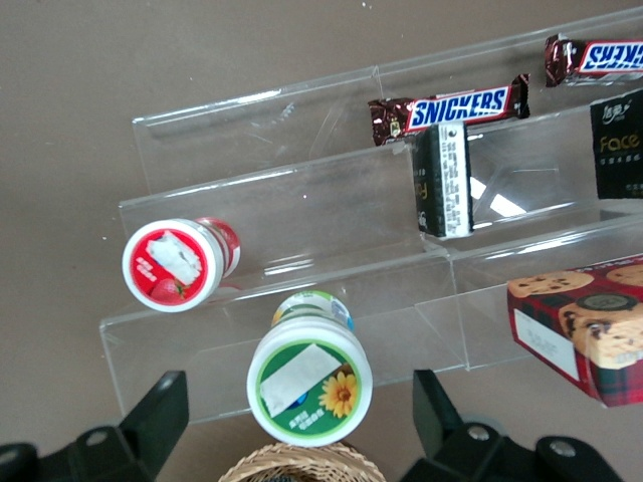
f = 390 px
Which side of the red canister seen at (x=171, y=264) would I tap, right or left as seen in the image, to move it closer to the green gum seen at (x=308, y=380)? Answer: Left
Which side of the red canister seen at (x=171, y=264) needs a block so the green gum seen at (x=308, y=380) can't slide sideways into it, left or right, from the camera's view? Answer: Right
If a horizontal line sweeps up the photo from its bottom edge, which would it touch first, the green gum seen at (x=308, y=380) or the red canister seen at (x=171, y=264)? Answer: The green gum
